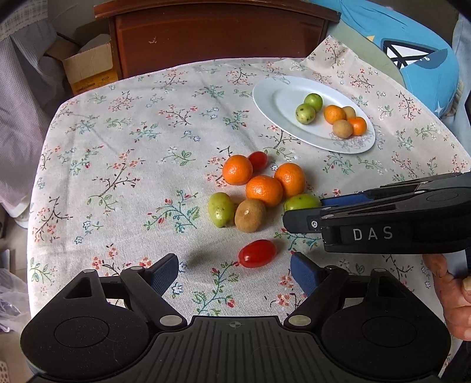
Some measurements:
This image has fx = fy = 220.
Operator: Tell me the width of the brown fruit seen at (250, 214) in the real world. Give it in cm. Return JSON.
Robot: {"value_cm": 2.6}
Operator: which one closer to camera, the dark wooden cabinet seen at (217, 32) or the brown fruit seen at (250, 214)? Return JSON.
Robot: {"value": "brown fruit"}
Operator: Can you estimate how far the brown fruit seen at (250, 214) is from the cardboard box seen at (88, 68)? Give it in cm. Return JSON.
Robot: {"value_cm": 51.1}
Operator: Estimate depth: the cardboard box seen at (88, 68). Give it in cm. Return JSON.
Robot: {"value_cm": 35.0}
